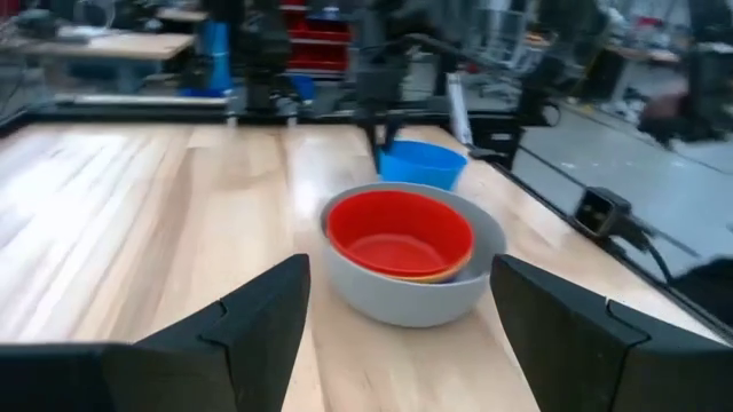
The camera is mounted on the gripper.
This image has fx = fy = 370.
Measured along the approach axis, the fingertips are short of the red bowl at x=399, y=234 by 22.8 centimeters.
